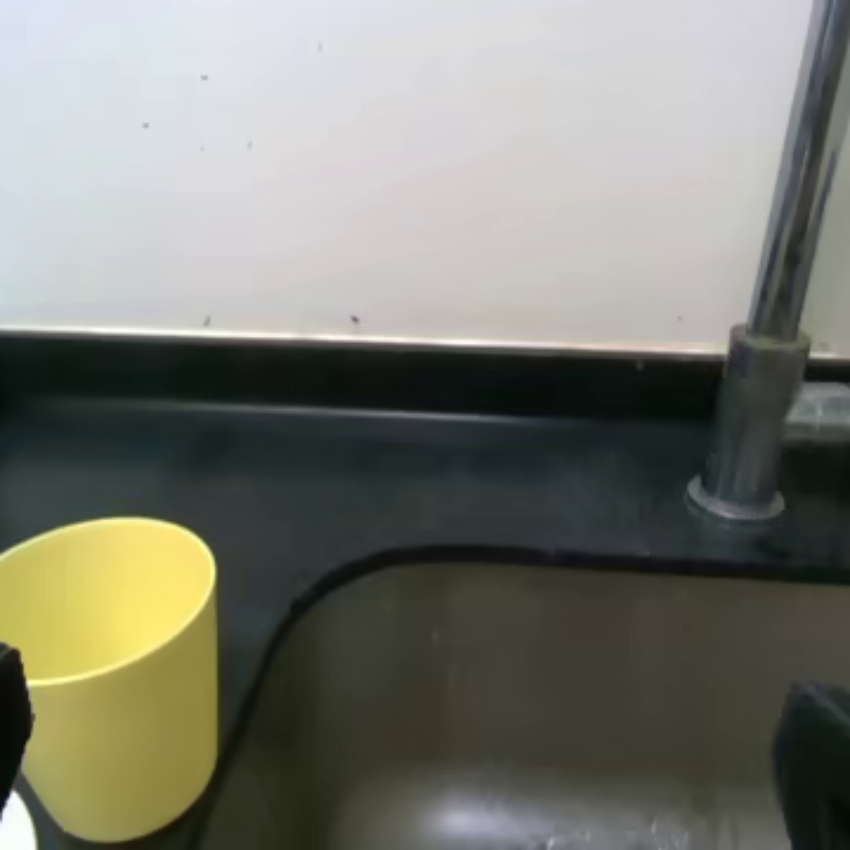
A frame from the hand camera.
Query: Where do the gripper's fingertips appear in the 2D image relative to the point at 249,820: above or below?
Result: Above.
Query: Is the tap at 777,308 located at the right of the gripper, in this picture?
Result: Yes.
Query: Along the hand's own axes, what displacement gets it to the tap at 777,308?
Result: Right 6.8 inches; down 1.7 inches; forward 11.1 inches.
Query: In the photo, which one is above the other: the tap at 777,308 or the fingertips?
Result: The tap at 777,308.
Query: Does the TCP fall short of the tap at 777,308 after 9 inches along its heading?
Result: Yes.
